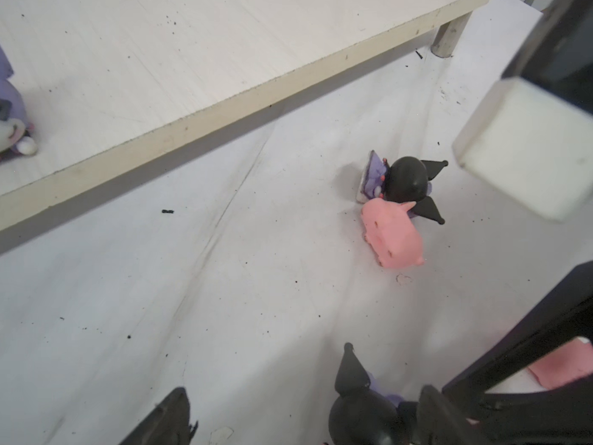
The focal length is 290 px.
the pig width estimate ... 3.2 cm
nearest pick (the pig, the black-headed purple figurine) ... The black-headed purple figurine
